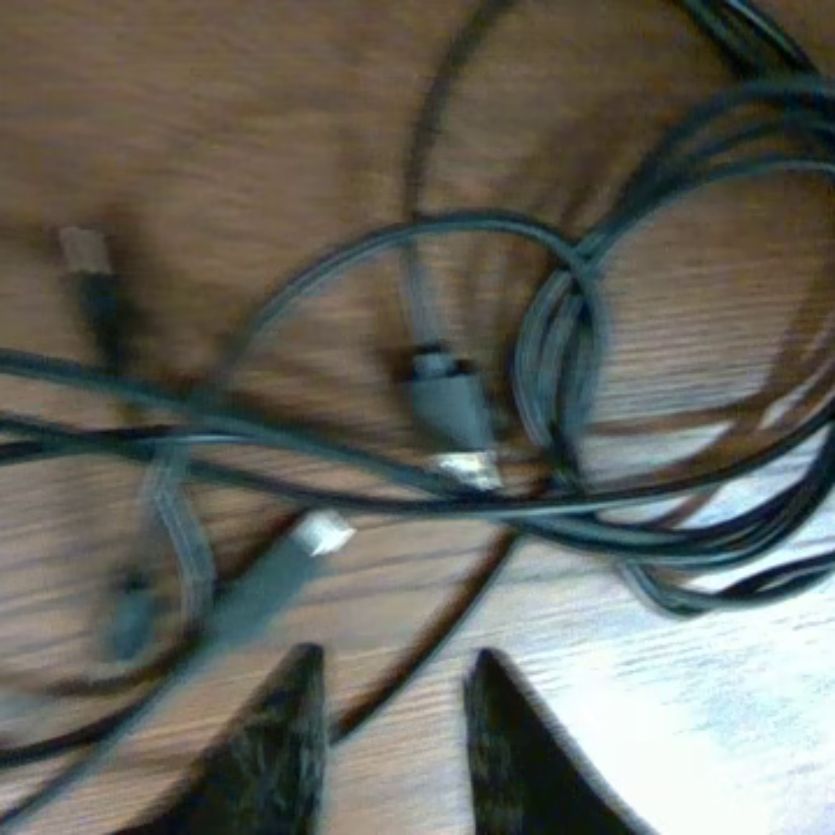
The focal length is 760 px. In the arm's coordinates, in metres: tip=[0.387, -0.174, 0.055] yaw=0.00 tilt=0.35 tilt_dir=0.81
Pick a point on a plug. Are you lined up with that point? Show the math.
Plug: pixel (446, 390)
Spot straight below the gripper: (334, 522)
Error right in the image ~ 0.022 m
Error up in the image ~ 0.027 m
Image right, in the arm's axes = (cos(yaw), sin(yaw)) = (cos(0.00), sin(0.00)) = (1.000, 0.000)
Image up, in the arm's axes = (-sin(yaw), cos(yaw)) = (0.000, 1.000)
Move = error right * image right + error up * image up = 0.022 * (1.000, 0.000) + 0.027 * (0.000, 1.000) = (0.022, 0.027) m
Goal = tip + move = (0.387, -0.174) + (0.022, 0.027) = (0.409, -0.147) m
Distance to move = sqrt(0.022**2 + 0.027**2) = 0.035 m
Lined up (within 0.02 m)? 0.035 >= 0.02, so no
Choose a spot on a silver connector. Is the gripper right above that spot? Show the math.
Silver connector: pixel (84, 244)
Spot straight below the gripper: (334, 522)
Error right in the image ~ -0.044 m
Error up in the image ~ 0.055 m
Image right, in the arm's axes = (cos(yaw), sin(yaw)) = (cos(0.00), sin(0.00)) = (1.000, 0.000)
Image up, in the arm's axes = (-sin(yaw), cos(yaw)) = (0.000, 1.000)
Move = error right * image right + error up * image up = -0.044 * (1.000, 0.000) + 0.055 * (0.000, 1.000) = (-0.044, 0.055) m
Goal = tip + move = (0.387, -0.174) + (-0.044, 0.055) = (0.343, -0.119) m
Distance to move = sqrt((-0.044)**2 + 0.055**2) = 0.070 m
Lined up (within 0.02 m)? 0.070 >= 0.02, so no
